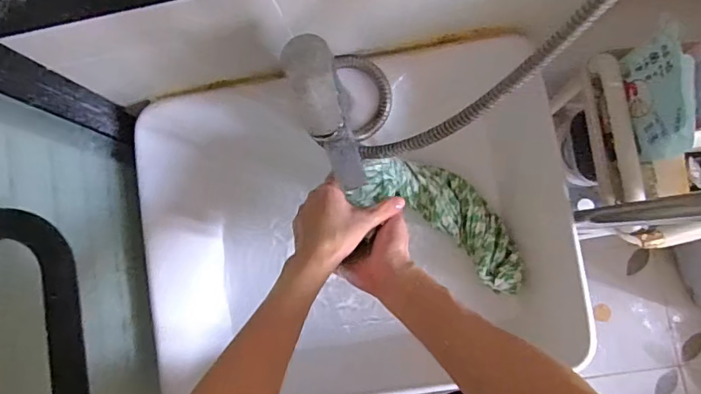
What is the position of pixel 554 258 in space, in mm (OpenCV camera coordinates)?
(213, 64, 530)

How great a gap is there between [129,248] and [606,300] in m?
1.030

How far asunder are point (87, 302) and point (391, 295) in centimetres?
28.8

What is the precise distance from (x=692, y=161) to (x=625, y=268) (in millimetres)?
725

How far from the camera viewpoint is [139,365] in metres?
0.531

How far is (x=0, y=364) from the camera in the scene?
334 mm

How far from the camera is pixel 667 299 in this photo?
1080mm

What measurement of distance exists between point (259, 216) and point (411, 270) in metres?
0.254

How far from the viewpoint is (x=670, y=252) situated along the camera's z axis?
1.085 meters

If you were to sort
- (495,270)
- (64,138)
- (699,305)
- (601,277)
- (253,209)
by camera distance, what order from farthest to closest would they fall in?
(601,277)
(699,305)
(253,209)
(495,270)
(64,138)

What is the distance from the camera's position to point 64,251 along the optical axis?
14.82 inches

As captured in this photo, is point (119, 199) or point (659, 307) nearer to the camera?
point (119, 199)

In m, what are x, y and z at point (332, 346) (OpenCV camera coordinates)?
(-0.021, 0.178, 0.604)

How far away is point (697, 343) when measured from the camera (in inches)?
41.40

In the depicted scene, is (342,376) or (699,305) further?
(699,305)

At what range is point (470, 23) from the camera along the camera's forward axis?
514mm

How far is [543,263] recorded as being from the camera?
545 mm

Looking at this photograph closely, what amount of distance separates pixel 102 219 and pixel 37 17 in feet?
1.076

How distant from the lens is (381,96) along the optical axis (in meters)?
0.533

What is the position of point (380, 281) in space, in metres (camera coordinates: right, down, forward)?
(0.027, 0.077, 0.463)

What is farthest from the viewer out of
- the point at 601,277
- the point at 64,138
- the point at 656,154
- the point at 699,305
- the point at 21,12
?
the point at 601,277

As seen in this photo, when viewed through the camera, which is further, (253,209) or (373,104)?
(253,209)

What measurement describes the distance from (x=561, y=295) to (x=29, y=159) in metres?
0.520
